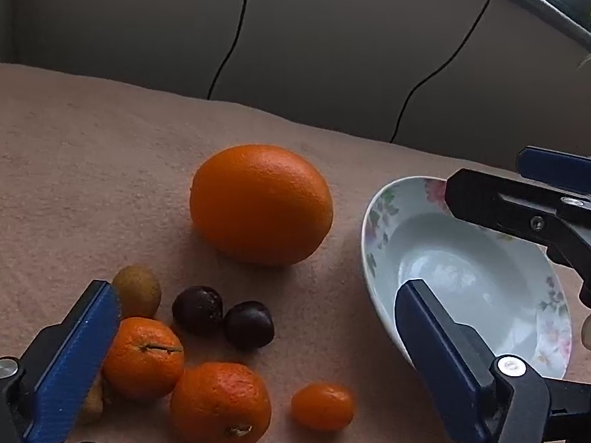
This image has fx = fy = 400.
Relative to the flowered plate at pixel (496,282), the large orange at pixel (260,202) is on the left in the image.
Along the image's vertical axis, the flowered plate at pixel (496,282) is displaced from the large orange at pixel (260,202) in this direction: down.
